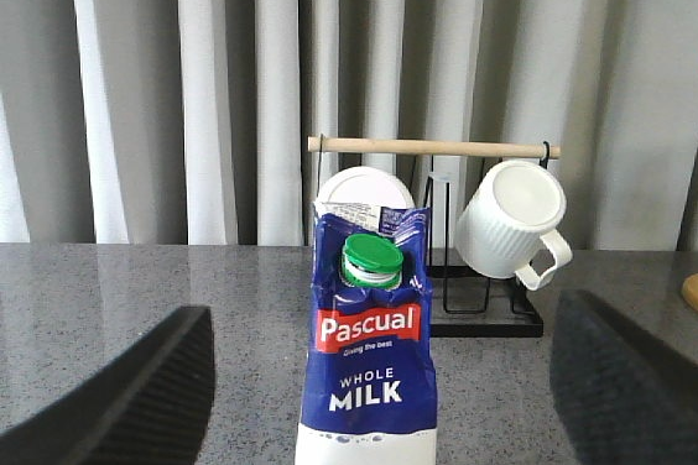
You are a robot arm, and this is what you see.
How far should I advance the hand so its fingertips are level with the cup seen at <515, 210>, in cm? 39 centimetres.
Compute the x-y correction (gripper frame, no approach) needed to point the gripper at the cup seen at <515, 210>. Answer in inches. Right 4 inches; down 5 inches.
